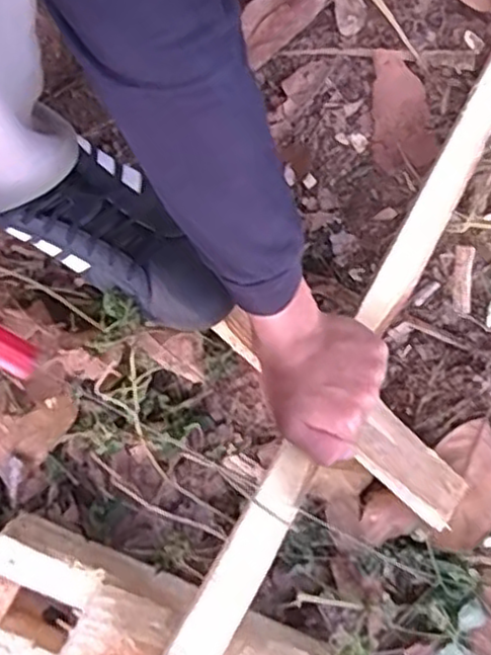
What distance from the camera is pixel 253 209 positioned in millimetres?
410

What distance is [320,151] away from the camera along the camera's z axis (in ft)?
2.060

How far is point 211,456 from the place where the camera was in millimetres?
613

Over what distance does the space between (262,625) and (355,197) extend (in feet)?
1.175

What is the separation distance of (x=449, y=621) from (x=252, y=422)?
0.707ft

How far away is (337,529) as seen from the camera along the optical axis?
597mm

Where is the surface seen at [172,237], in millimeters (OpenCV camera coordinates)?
(-56, -72, 547)

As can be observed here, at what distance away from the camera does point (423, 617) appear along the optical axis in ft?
1.952

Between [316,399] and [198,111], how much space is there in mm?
248

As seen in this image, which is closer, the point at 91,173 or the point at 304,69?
the point at 91,173

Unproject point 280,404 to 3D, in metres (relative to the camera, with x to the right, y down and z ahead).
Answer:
(0.027, 0.055, 0.534)

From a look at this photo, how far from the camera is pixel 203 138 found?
0.360 meters

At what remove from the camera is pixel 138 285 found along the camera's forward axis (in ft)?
1.793

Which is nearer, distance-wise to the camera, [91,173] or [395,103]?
[91,173]

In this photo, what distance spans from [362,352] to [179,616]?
0.232 metres

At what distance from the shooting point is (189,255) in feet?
1.798

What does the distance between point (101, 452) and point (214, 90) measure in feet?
1.108

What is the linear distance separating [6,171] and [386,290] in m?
0.310

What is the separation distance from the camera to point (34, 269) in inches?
23.95

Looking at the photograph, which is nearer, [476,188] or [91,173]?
[91,173]

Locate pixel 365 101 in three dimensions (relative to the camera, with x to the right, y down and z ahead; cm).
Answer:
(11.2, -21.1, 62.6)
